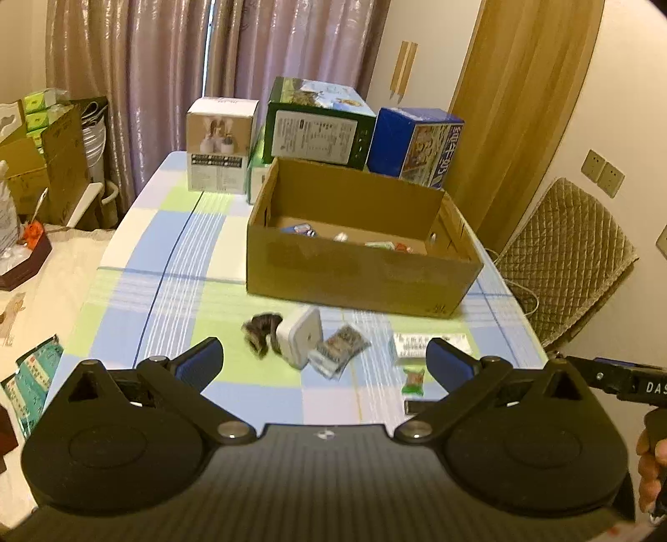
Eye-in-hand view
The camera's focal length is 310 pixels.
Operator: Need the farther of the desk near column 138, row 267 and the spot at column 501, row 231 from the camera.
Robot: The spot at column 501, row 231
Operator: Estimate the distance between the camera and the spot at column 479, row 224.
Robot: 1.063m
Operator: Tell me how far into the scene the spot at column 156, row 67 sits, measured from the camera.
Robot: 1.162m
